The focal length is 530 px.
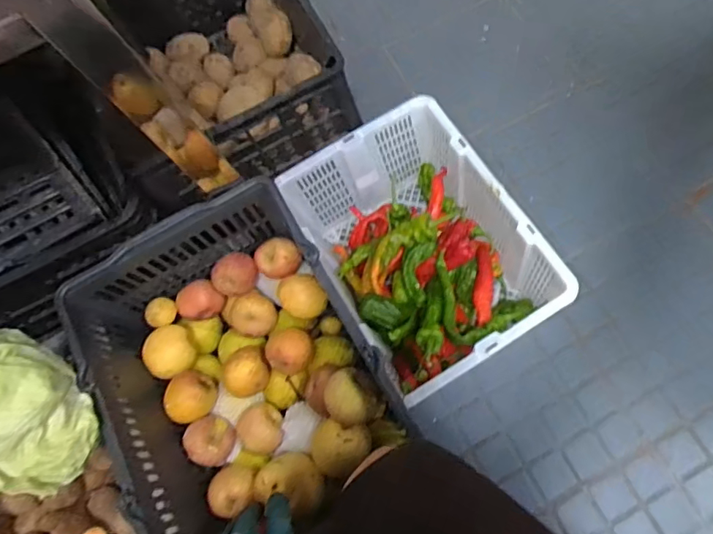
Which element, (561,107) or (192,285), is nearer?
(192,285)

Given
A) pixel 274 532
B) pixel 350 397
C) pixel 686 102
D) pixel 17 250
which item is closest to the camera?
pixel 274 532

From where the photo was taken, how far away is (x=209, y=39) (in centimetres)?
113.6

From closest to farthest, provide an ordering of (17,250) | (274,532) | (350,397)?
(274,532) → (350,397) → (17,250)

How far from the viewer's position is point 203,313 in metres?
0.855

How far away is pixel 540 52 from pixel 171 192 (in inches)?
29.34

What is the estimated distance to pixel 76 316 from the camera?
76.0 centimetres

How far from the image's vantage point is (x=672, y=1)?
1.010 meters

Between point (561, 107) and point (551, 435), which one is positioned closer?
point (551, 435)

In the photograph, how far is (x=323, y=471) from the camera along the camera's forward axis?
2.313ft

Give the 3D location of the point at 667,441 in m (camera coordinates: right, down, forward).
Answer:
(0.466, 0.263, 0.745)

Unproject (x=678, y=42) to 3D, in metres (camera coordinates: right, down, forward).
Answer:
(0.646, -0.452, 0.970)

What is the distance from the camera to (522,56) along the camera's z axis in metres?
1.018

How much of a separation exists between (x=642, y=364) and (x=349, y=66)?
75.9cm

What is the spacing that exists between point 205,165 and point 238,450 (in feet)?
1.510

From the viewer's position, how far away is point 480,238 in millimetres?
884

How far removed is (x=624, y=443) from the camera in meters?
0.761

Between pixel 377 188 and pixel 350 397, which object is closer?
pixel 350 397

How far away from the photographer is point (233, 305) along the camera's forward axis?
836 millimetres

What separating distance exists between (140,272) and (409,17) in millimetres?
747

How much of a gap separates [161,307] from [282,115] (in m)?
0.333

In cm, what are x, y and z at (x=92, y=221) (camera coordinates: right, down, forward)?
(-35.6, -6.4, 78.2)

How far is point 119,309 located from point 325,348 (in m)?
0.303
